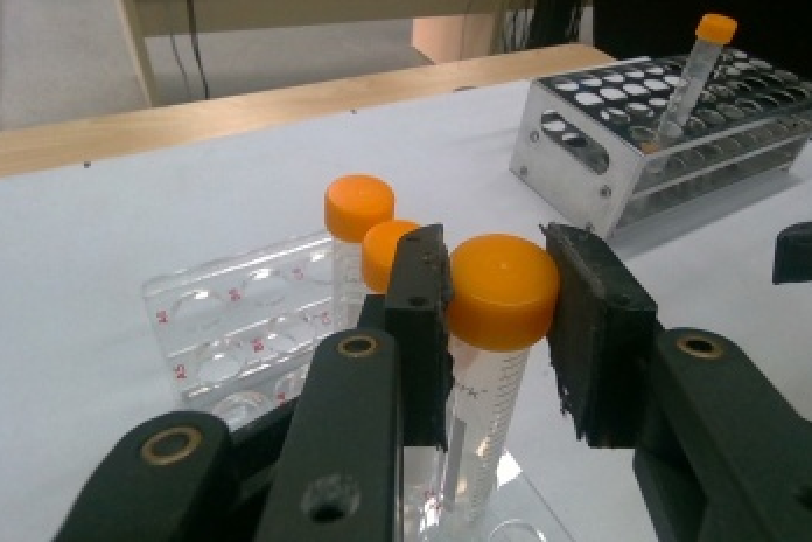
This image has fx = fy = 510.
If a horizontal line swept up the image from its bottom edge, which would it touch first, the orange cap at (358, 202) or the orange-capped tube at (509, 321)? the orange-capped tube
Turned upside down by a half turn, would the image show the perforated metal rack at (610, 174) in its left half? yes
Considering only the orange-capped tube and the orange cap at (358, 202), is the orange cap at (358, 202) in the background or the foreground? the background
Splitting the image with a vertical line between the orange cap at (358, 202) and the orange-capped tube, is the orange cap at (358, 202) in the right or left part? left
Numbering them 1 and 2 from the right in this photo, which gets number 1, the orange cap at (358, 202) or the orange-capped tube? the orange-capped tube
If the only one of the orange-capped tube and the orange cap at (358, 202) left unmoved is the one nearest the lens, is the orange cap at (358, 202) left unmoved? no
